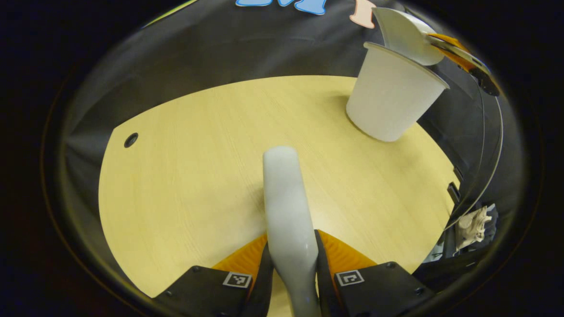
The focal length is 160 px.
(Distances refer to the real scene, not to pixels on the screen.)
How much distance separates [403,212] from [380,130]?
23.2 cm

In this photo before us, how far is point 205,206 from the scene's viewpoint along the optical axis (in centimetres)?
22.4

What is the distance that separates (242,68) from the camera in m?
0.428

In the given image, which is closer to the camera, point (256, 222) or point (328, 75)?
point (256, 222)

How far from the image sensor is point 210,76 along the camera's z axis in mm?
401

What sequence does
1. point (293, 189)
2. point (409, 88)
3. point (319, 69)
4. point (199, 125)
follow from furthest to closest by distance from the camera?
point (319, 69) > point (199, 125) > point (409, 88) > point (293, 189)

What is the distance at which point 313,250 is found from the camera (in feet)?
0.320

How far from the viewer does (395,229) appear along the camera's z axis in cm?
21.8

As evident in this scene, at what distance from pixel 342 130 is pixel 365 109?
88mm

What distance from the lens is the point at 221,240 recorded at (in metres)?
0.195

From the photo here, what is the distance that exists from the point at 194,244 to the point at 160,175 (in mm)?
170

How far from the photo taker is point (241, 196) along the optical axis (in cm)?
24.4

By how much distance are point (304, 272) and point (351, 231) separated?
175 mm

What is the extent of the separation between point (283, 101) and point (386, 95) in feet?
0.912

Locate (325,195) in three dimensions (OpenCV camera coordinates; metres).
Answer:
(0.076, 0.075, 0.258)

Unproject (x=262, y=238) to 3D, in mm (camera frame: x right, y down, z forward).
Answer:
(-20, 86, 128)

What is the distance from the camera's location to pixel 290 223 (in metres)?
0.109

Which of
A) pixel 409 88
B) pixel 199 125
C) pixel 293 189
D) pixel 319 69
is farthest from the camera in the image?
pixel 319 69

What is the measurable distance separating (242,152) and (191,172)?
0.371 feet

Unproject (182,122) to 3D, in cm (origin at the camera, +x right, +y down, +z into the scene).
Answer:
(-26.5, -11.2, 33.7)

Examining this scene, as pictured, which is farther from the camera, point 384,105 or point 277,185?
point 384,105

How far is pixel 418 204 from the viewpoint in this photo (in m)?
0.250

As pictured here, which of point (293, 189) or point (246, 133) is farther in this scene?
point (246, 133)
